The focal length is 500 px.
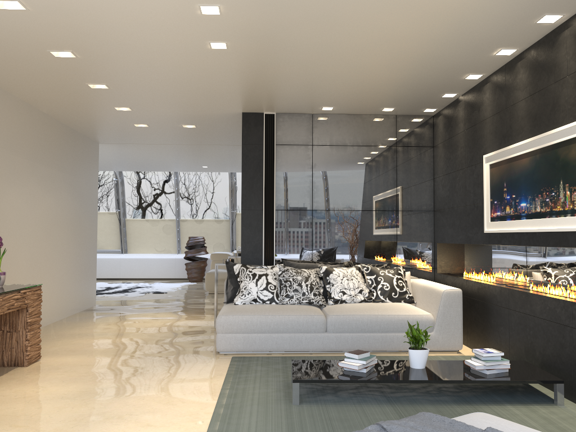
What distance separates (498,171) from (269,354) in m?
2.96

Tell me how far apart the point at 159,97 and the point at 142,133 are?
224 cm

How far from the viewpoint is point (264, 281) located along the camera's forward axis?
19.0 feet

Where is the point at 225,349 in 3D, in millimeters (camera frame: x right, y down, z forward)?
(-646, 1387, 5181)

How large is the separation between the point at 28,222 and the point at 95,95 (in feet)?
6.10

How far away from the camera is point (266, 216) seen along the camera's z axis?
6654 millimetres

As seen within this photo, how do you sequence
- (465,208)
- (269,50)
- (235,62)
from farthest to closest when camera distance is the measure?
(465,208) > (235,62) > (269,50)

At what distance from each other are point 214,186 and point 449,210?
9.04 meters

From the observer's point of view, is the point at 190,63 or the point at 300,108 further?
the point at 300,108

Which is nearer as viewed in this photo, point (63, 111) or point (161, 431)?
point (161, 431)

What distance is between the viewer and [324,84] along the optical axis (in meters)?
5.44

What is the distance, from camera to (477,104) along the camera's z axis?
5.40m

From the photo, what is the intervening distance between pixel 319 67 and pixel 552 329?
312cm

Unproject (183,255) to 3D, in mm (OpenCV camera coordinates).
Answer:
(-2989, 1120, 14289)

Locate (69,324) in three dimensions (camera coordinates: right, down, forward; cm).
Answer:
(-303, 151, 692)

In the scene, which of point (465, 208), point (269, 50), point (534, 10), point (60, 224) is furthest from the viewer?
point (60, 224)

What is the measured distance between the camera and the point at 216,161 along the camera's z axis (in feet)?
36.5

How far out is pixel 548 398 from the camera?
3797 mm

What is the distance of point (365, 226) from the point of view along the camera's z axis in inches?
264

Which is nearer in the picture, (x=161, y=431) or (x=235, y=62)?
(x=161, y=431)

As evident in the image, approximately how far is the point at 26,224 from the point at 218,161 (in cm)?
525

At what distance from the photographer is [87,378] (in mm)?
4309

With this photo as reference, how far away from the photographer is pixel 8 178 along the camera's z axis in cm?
582
